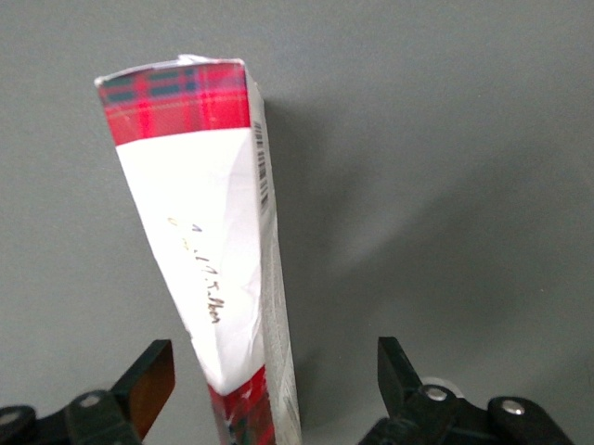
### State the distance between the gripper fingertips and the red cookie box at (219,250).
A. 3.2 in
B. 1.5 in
A.

